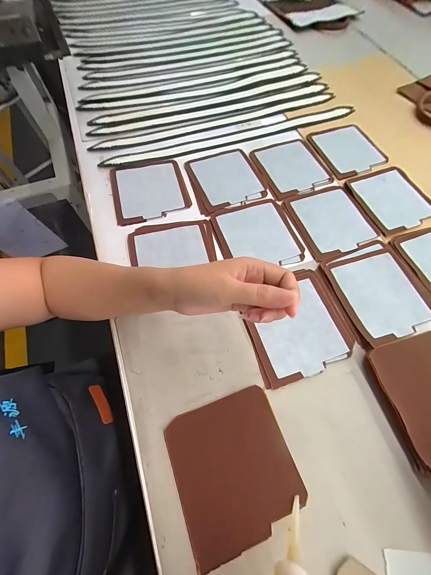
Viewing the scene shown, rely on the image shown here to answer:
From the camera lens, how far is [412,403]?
288 millimetres

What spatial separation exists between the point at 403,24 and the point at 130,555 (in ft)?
4.368

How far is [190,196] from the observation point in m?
0.423

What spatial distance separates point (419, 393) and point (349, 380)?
0.079 m

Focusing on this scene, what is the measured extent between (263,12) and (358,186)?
553 millimetres

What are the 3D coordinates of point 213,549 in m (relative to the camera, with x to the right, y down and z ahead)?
(-0.002, 0.260, 0.237)

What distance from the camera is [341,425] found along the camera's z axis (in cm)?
28.6

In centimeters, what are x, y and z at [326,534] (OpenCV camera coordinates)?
(11.4, 25.3, 24.4)

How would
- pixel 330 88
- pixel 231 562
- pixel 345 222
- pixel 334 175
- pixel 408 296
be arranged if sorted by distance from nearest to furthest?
1. pixel 231 562
2. pixel 408 296
3. pixel 345 222
4. pixel 334 175
5. pixel 330 88

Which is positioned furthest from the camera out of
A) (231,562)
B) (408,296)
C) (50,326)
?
(50,326)

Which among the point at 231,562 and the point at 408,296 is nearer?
the point at 231,562

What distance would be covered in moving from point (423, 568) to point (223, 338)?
0.298 metres

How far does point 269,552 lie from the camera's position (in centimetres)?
23.5

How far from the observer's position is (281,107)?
525 millimetres

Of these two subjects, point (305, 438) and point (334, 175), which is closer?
point (305, 438)

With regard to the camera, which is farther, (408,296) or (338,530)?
(408,296)

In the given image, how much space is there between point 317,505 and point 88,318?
34.3 cm

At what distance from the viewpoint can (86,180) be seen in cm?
43.1

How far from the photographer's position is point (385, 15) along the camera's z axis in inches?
25.85

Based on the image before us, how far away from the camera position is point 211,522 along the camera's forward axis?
9.64 inches

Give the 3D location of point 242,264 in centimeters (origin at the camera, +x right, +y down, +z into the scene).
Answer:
(2.7, -2.2, 23.0)

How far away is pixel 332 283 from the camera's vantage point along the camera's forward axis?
0.364 m

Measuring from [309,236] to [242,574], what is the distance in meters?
0.420
